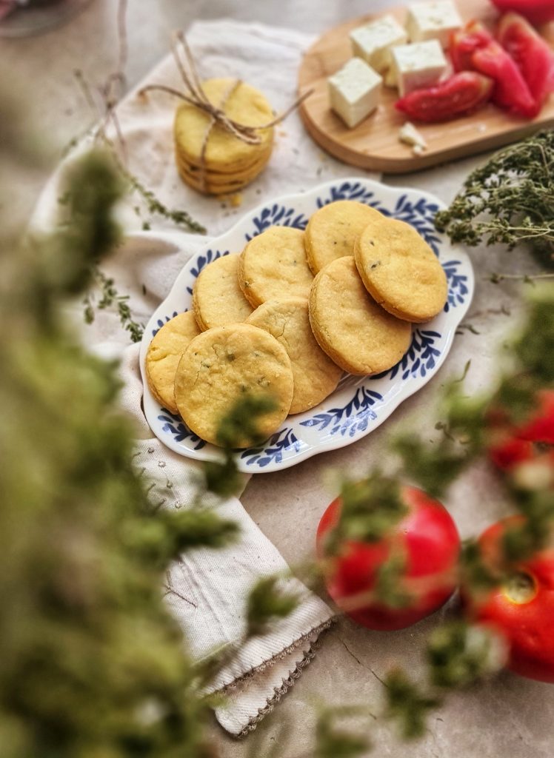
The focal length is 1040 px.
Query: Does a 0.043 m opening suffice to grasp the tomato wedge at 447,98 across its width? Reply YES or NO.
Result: YES
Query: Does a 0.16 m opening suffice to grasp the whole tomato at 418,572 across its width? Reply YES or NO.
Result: YES
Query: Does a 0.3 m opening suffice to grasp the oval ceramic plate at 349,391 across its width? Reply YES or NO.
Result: YES
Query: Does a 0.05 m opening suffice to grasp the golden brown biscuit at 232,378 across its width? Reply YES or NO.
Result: NO
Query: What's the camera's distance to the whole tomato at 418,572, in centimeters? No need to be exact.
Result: 49 cm.
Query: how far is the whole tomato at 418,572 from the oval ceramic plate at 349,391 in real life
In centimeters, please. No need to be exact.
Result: Approximately 12 cm.
